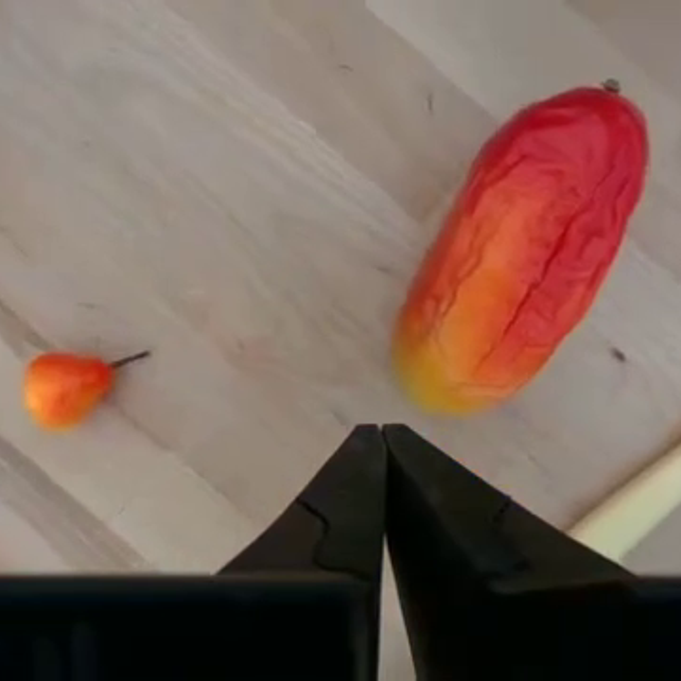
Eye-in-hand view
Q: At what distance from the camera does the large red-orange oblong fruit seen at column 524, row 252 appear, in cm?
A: 18.6 centimeters
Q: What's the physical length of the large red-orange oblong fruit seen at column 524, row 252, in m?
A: 0.114 meters
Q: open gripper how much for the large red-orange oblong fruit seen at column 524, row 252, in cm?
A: 5.0 centimeters
